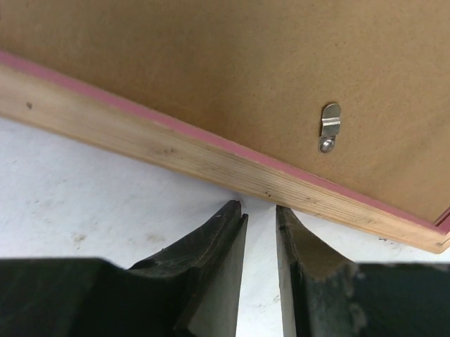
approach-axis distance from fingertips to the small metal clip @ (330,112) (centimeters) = 2.1
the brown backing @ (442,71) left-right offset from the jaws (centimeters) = right: 8.1
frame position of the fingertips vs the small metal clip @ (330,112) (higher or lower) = lower
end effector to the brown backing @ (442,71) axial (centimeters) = 3.7
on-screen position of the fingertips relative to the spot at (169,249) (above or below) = above
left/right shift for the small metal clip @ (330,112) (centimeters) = right: 3.2
